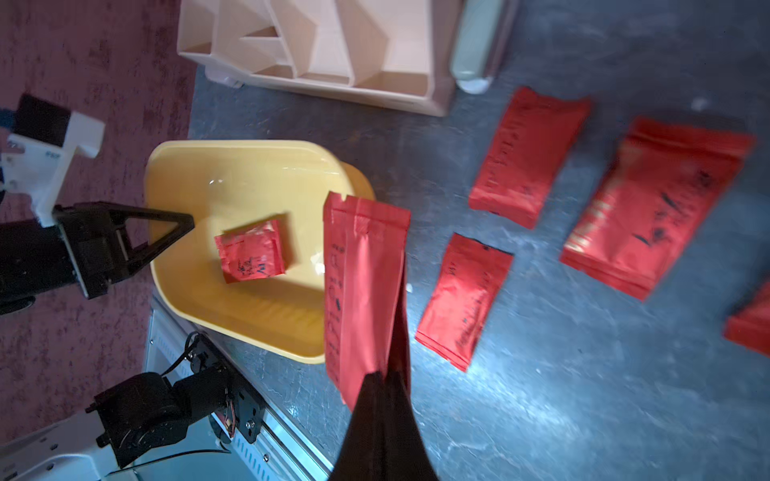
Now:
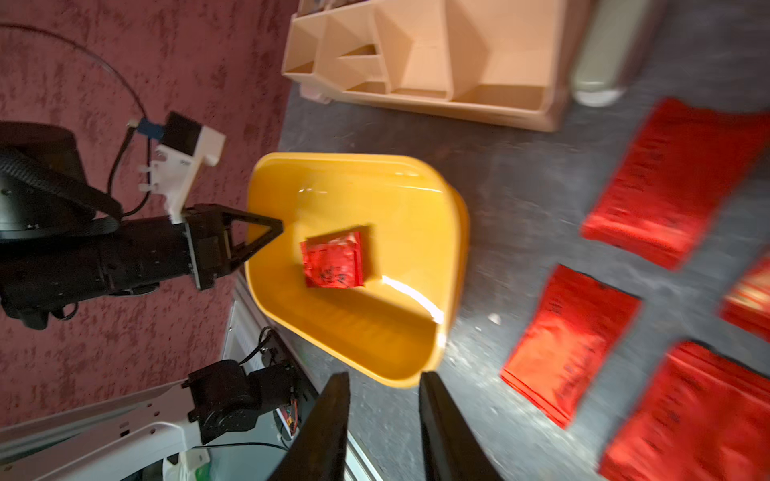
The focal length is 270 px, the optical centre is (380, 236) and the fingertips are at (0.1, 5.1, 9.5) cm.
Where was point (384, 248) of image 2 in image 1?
[302, 234]
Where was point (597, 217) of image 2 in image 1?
[477, 189]
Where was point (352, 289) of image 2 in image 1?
[274, 278]
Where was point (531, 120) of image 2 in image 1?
[423, 106]
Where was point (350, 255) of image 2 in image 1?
[269, 244]
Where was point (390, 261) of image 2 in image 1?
[309, 246]
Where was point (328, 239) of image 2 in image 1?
[245, 230]
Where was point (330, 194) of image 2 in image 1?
[243, 184]
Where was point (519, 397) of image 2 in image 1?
[431, 352]
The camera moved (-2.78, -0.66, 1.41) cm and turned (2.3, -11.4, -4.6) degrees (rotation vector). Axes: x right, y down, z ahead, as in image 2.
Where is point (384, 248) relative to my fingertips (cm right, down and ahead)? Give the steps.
Same point in image 1: (302, 234)
Lens distortion: small
Without the rotation = (302, 234) rotated by (-2.3, 11.4, 4.6) degrees = (358, 241)
Disparity in x = 358 − 384 = -26 px
Pixels from centre = 358 − 380 = -22 px
Depth = (focal length × move right − pixels from centre × move ahead) / disparity = (270 × (-2.78) − (-22) × 1.41) / (-26) = (-750.6 − (-31.02)) / (-26) = -719.58 / (-26) = 27.7 cm
Right of the camera = (x − centre x) × depth / focal length = (384 − 380) × 27.7 / 270 = 0.4 cm
Down from the camera = (y − centre y) × depth / focal length = (248 − 236) × 27.7 / 270 = 1.2 cm
Offset = (right, down, depth) − fingertips = (0.4, 1.2, 27.7) − (0.1, 5.1, 9.5) = (0.3, -3.9, 18.2) cm
Between the fingers? no
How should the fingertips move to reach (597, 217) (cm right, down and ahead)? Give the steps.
Same point in image 1: (477, 189)
Lens distortion: small
Without the rotation = (477, 189) rotated by (-2.3, 11.4, 4.6) degrees = (546, 207)
Disparity in x = 546 − 597 = -51 px
Pixels from centre = 546 − 380 = 166 px
Depth = (focal length × move right − pixels from centre × move ahead) / disparity = (270 × (-2.78) − 166 × 1.41) / (-51) = (-750.6 − 234.06) / (-51) = -984.66 / (-51) = 19.3 cm
Right of the camera = (x − centre x) × depth / focal length = (597 − 380) × 19.3 / 270 = 15.5 cm
Down from the camera = (y − centre y) × depth / focal length = (217 − 236) × 19.3 / 270 = -1.4 cm
Offset = (right, down, depth) − fingertips = (15.5, -1.4, 19.3) − (0.1, 5.1, 9.5) = (15.4, -6.5, 9.8) cm
Between the fingers? no
